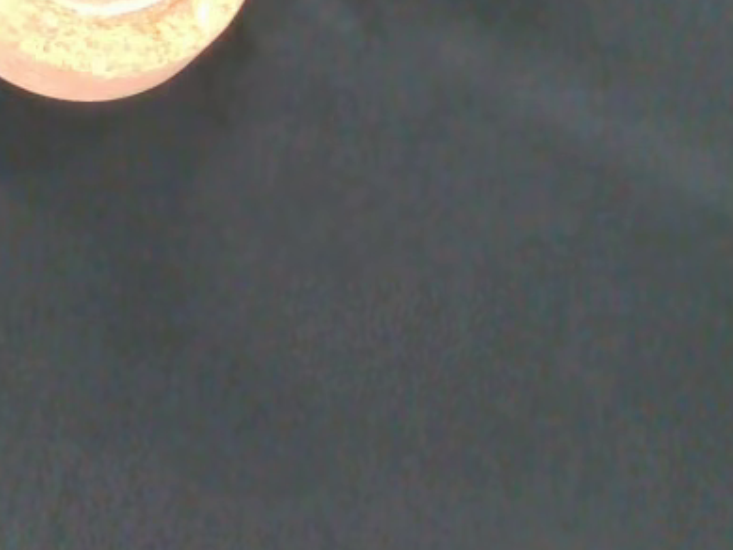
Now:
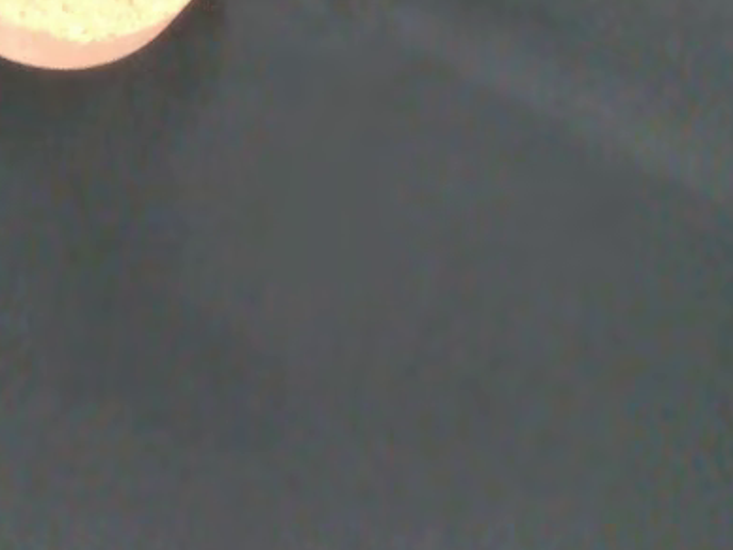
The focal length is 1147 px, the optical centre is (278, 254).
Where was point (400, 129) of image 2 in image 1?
[436, 161]
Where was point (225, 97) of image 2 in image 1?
[254, 129]
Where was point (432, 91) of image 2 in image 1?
[470, 121]
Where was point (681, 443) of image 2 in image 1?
[727, 489]
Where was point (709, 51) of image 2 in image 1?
out of view
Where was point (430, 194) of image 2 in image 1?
[467, 229]
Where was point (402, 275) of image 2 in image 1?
[437, 314]
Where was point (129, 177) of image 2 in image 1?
[154, 213]
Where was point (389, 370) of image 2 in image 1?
[423, 412]
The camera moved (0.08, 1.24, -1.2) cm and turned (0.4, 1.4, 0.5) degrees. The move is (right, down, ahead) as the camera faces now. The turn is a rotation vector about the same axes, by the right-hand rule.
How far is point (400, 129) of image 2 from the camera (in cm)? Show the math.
In image 1: (436, 161)
Lens distortion: small
With the camera's turn undone = (436, 161) rotated by (-0.4, -1.4, -0.5) degrees = (407, 168)
Parallax in y = 168 - 129 = 39 px
Pixels from centre = 168 - 254 = -86 px
Depth = (focal length * move down - pixels from centre * move ahead) / parallax = (1147 * 1.24 - (-86) * (-1.2)) / 39 = (1422.28 - 103.2) / 39 = 1319.08 / 39 = 33.8 cm
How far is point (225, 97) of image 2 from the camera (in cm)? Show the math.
In image 1: (254, 129)
Lens distortion: small
With the camera's turn undone = (254, 129) rotated by (-0.4, -1.4, -0.5) degrees = (225, 137)
Parallax in y = 137 - 97 = 40 px
Pixels from centre = 137 - 254 = -117 px
Depth = (focal length * move down - pixels from centre * move ahead) / parallax = (1147 * 1.24 - (-117) * (-1.2)) / 40 = (1422.28 - 140.4) / 40 = 1281.88 / 40 = 32.0 cm
